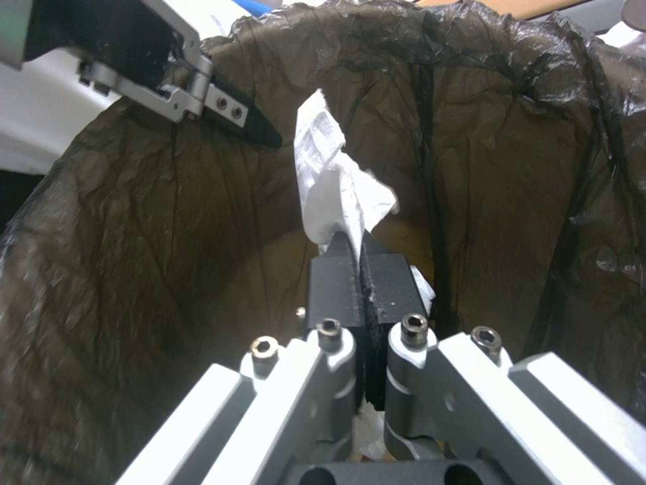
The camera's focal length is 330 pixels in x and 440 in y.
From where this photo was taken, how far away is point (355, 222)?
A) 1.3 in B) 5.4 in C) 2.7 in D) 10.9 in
B)

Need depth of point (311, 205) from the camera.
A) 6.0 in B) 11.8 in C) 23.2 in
A)

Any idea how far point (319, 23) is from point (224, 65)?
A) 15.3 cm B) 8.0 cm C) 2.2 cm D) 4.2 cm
B)

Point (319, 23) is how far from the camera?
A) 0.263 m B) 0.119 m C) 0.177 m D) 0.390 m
A)

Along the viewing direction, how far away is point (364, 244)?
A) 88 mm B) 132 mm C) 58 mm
B)

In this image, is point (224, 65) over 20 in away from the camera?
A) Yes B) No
B)

